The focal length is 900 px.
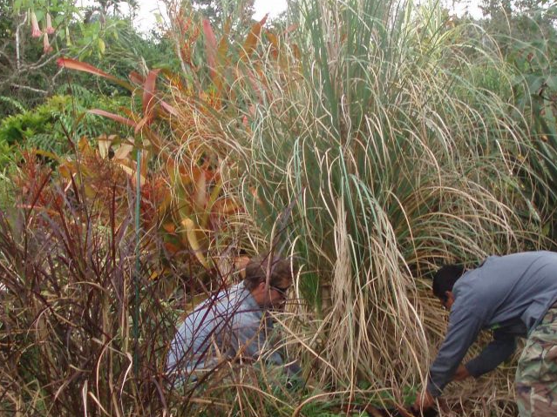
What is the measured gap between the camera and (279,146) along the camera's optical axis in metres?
5.07

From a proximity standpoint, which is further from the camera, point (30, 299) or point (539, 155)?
point (539, 155)

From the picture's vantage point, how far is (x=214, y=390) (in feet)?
11.4

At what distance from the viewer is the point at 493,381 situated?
488 cm

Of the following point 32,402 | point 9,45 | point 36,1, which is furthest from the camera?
point 9,45

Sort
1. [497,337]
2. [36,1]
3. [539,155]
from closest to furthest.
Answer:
[497,337], [539,155], [36,1]

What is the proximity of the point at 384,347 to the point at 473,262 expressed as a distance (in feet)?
2.76

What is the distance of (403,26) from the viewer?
5.58m

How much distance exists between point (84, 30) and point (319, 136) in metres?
4.34

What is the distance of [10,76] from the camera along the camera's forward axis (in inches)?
625

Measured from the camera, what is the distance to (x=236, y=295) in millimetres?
3795

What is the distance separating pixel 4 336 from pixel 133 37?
6387 millimetres

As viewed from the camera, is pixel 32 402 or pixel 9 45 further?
pixel 9 45

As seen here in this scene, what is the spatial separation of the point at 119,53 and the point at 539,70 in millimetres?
5118

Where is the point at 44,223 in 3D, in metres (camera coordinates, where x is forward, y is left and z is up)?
(3.86, 0.99, -0.06)

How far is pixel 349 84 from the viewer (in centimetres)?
503

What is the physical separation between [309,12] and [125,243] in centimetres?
230

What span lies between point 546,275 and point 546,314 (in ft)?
0.64

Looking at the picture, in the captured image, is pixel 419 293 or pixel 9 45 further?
pixel 9 45

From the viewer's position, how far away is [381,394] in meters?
4.59

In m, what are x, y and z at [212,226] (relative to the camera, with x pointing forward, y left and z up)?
(6.14, 0.45, -0.12)

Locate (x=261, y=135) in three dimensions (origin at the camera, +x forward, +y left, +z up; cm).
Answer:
(513, 10, 41)

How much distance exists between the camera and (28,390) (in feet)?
11.1
